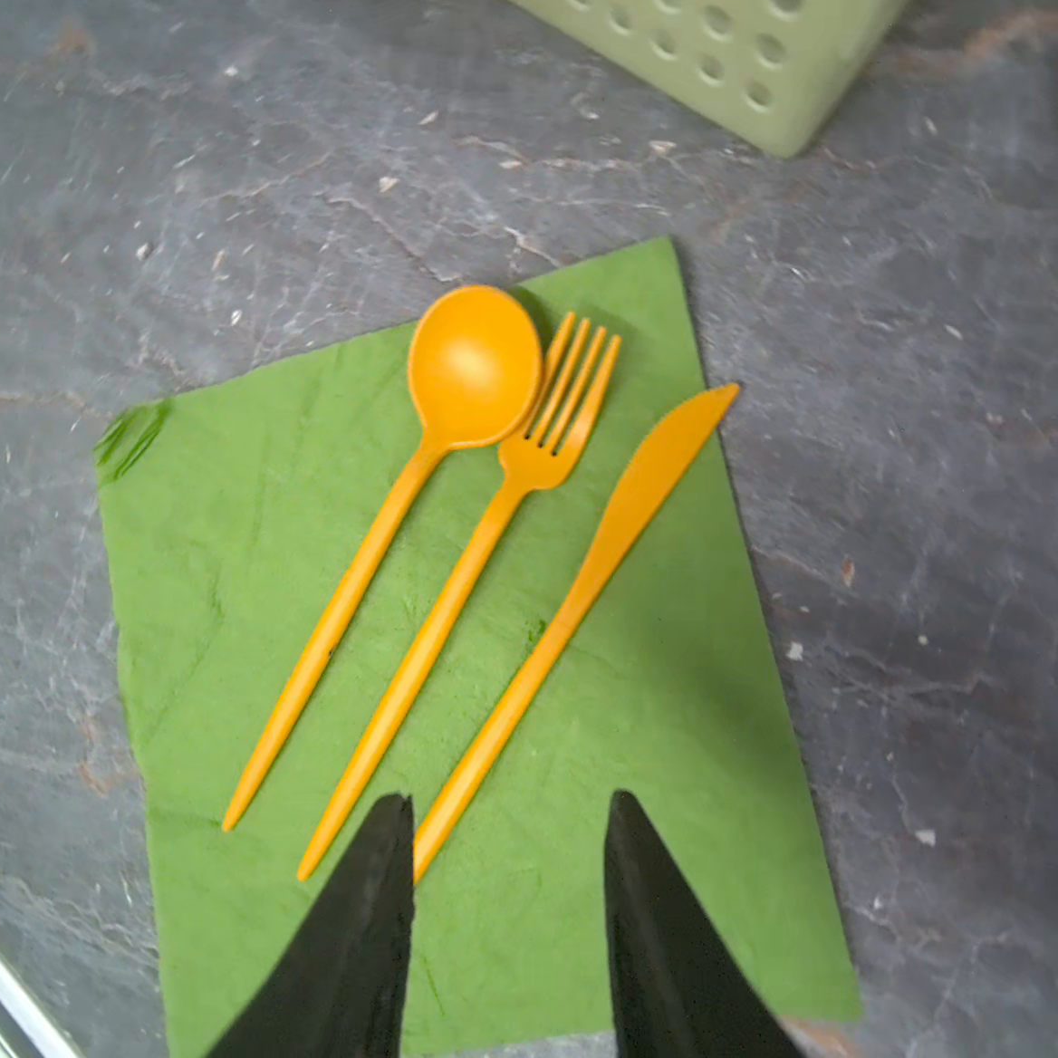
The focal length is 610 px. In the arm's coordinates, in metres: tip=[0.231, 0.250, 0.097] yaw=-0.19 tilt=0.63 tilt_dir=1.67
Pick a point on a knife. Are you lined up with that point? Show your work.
Knife: at (640, 497)
Going straight down, the gripper lands at: (557, 718)
Gap right in the picture: about 0.024 m
Gap up in the picture: about 0.059 m
Picture right, in the arm's axes = (cos(yaw), sin(yaw)) = (cos(-0.19), sin(-0.19)) = (0.982, -0.189)
Picture up, in the arm's axes = (-sin(yaw), cos(yaw)) = (0.189, 0.982)
Move = gap right * picture right + gap up * picture up = 0.024 * (0.982, -0.189) + 0.059 * (0.189, 0.982) = (0.035, 0.053) m
Goal = tip + move = (0.231, 0.250) + (0.035, 0.053) = (0.266, 0.303) m
Length of the move = sqrt(0.035^2 + 0.053^2) = 0.064 m
Lined up (within 0.02 m)? 0.064 >= 0.02, so no
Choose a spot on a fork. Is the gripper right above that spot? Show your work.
Fork: at (556, 413)
Going straight down, the gripper lands at: (557, 718)
Gap right in the picture: about 0.001 m
Gap up in the picture: about 0.084 m
Picture right, in the arm's axes = (cos(yaw), sin(yaw)) = (cos(-0.19), sin(-0.19)) = (0.982, -0.189)
Picture up, in the arm's axes = (-sin(yaw), cos(yaw)) = (0.189, 0.982)
Move = gap right * picture right + gap up * picture up = 0.001 * (0.982, -0.189) + 0.084 * (0.189, 0.982) = (0.017, 0.082) m
Goal = tip + move = (0.231, 0.250) + (0.017, 0.082) = (0.248, 0.332) m
Length of the move = sqrt(0.017^2 + 0.082^2) = 0.084 m
Lined up (within 0.02 m)? 0.084 >= 0.02, so no
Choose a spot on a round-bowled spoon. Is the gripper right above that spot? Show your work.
Round-bowled spoon: at (475, 366)
Going straight down, the gripper lands at: (557, 718)
Gap right in the picture: about -0.021 m
Gap up in the picture: about 0.096 m
Picture right, in the arm's axes = (cos(yaw), sin(yaw)) = (cos(-0.19), sin(-0.19)) = (0.982, -0.189)
Picture up, in the arm's axes = (-sin(yaw), cos(yaw)) = (0.189, 0.982)
Move = gap right * picture right + gap up * picture up = -0.021 * (0.982, -0.189) + 0.096 * (0.189, 0.982) = (-0.002, 0.098) m
Goal = tip + move = (0.231, 0.250) + (-0.002, 0.098) = (0.229, 0.348) m
Length of the move = sqrt((-0.002)^2 + 0.098^2) = 0.098 m
Lined up (within 0.02 m)? 0.098 >= 0.02, so no
